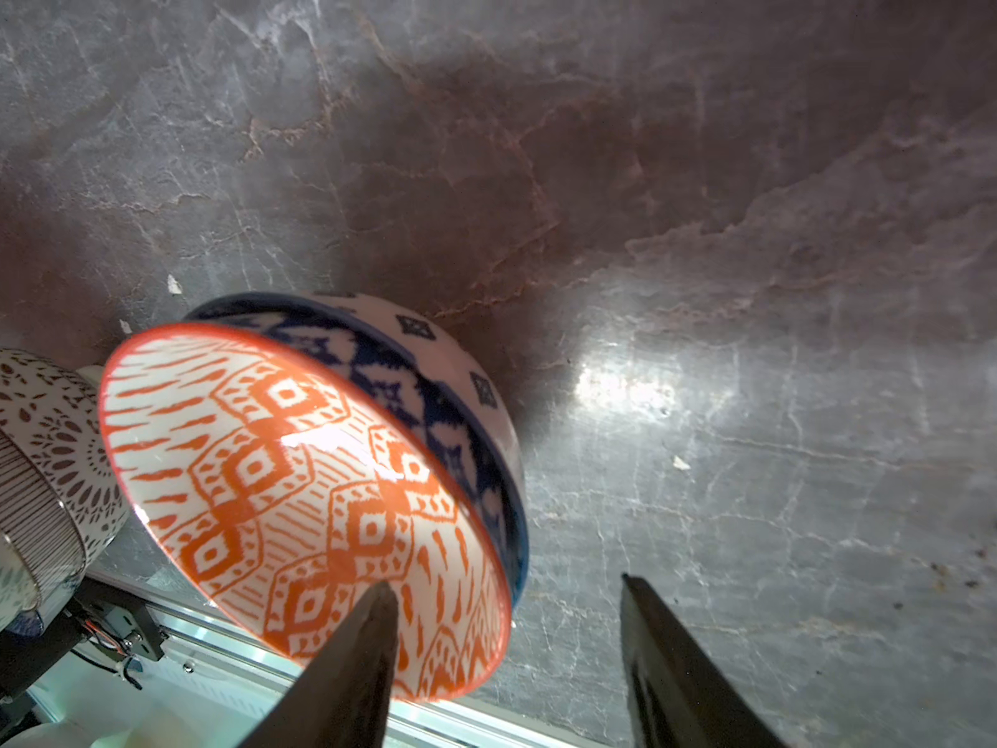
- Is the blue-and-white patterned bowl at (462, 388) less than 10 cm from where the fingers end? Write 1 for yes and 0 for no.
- 1
